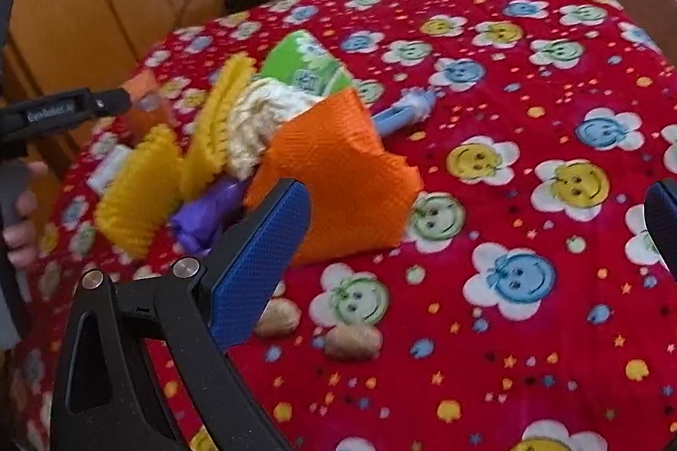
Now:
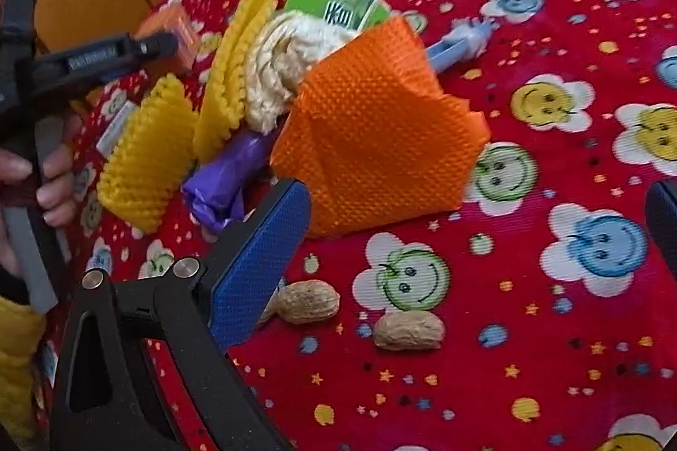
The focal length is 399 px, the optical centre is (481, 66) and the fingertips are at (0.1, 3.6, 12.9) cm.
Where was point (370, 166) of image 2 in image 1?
[326, 208]
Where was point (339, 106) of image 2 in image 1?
[302, 158]
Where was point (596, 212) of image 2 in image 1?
[512, 251]
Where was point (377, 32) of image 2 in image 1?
[332, 100]
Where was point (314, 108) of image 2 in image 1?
[282, 159]
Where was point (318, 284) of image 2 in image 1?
[284, 302]
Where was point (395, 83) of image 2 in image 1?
[344, 142]
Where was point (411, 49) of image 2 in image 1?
[358, 114]
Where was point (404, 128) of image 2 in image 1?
[352, 178]
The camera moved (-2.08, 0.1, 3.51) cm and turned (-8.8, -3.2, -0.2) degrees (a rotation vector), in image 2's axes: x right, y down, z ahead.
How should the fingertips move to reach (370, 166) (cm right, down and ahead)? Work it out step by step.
In image 1: (326, 208)
Lens distortion: too large to triangulate
Depth ≈ 14.2 cm
Right of the camera ≈ -4.2 cm
Down from the camera ≈ 3.8 cm
Offset = (right, down, depth) − fingertips = (-4.2, 3.8, 14.2) − (0.1, 3.6, 12.9) = (-4.3, 0.2, 1.3) cm
If I closed now, would that point be between the fingertips? maybe
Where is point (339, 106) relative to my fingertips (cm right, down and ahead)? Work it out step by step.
In image 1: (302, 158)
Lens distortion: too large to triangulate
Depth ≈ 13.6 cm
Right of the camera ≈ -5.1 cm
Down from the camera ≈ 1.4 cm
Offset = (right, down, depth) − fingertips = (-5.1, 1.4, 13.6) − (0.1, 3.6, 12.9) = (-5.2, -2.2, 0.7) cm
If I closed now, would that point be between the fingertips? no
